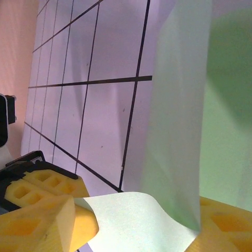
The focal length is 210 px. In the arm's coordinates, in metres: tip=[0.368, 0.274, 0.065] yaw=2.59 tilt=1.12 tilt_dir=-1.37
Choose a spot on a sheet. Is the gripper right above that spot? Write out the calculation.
Sheet: at (235, 105)
Going straight down, the gripper lands at: (133, 203)
Error right in the picture ~ 0.032 m
Error up in the picture ~ 0.048 m
Picture right, in the arm's axes = (cos(yaw), sin(yaw)) = (cos(2.59), sin(2.59)) = (-0.852, 0.524)
Picture up, in the arm's axes = (-sin(yaw), cos(yaw)) = (-0.524, -0.852)
Move = error right * picture right + error up * picture up = 0.032 * (-0.852, 0.524) + 0.048 * (-0.524, -0.852) = (-0.052, -0.024) m
New position = tip + move = (0.368, 0.274) + (-0.052, -0.024) = (0.316, 0.250) m
Distance to move = sqrt((-0.052)**2 + (-0.024)**2) = 0.057 m
Lined up (within 0.02 m)? 0.057 >= 0.02, so no
